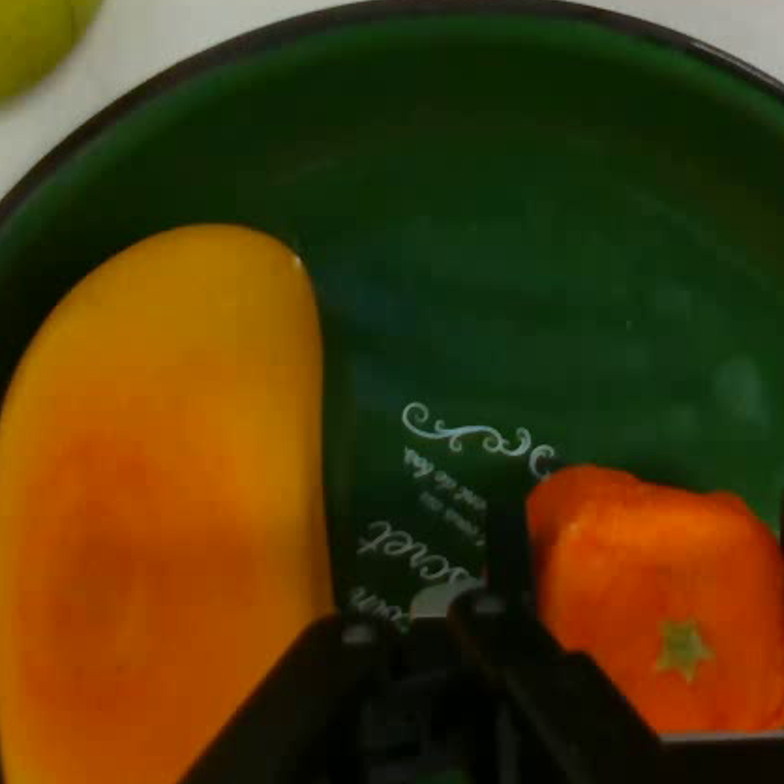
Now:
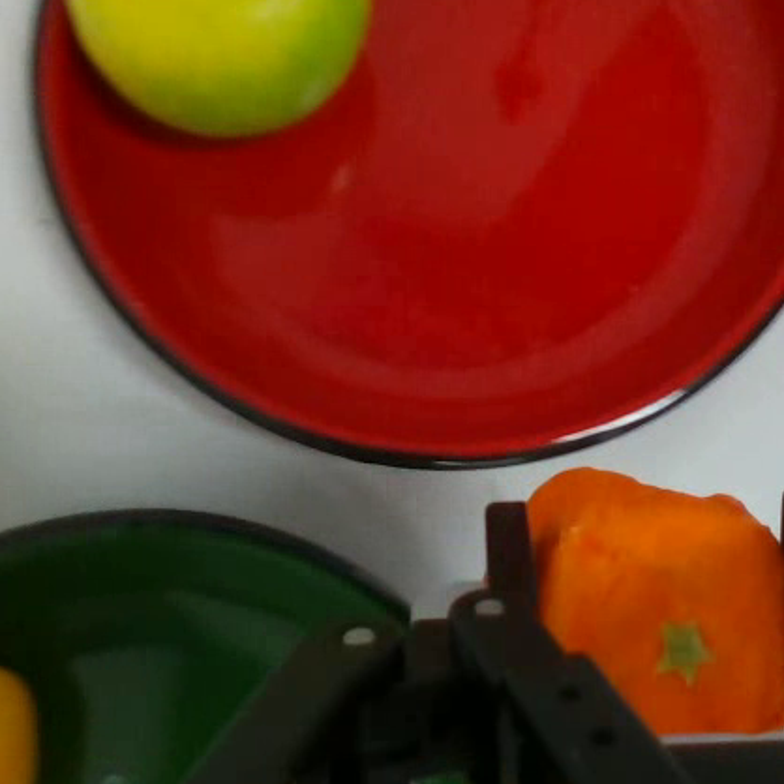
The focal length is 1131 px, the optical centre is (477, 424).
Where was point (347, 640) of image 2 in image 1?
on the gripper
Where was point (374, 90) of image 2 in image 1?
out of view
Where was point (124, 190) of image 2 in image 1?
out of view
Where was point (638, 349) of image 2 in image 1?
out of view
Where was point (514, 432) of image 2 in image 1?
out of view
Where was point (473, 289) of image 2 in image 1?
out of view
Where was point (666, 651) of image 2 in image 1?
moved
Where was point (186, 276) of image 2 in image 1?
out of view
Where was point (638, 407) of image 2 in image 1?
out of view
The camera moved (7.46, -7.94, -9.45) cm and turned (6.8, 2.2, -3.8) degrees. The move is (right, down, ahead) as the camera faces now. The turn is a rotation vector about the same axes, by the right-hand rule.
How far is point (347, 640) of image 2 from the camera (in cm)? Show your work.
In image 1: it moves with the camera, so can't triangulate
Depth: about 14.1 cm
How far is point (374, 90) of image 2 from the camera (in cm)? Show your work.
In image 1: out of view, so can't triangulate
Depth: about 37.7 cm
